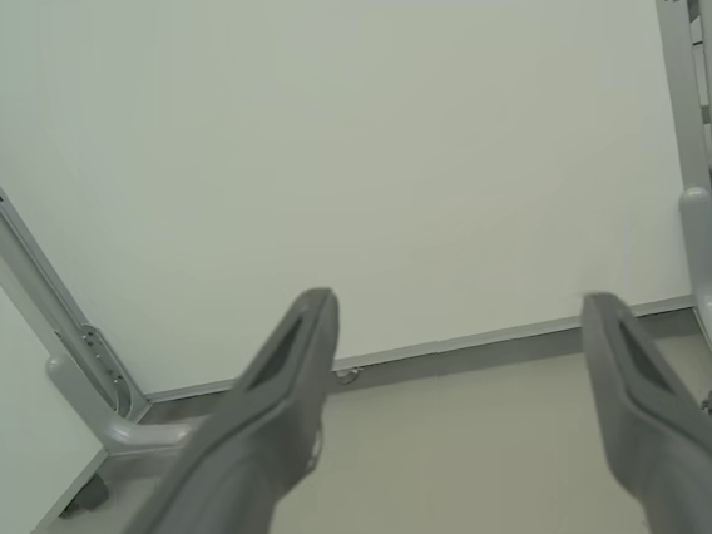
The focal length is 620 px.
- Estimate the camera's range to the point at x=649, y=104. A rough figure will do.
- 0.69 meters.
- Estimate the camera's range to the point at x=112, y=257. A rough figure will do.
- 1.01 meters.
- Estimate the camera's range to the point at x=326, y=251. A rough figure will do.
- 0.90 meters.
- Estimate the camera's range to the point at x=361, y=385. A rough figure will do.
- 1.05 meters.
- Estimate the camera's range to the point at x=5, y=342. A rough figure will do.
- 0.92 meters.
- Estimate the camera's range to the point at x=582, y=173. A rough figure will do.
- 0.75 meters.
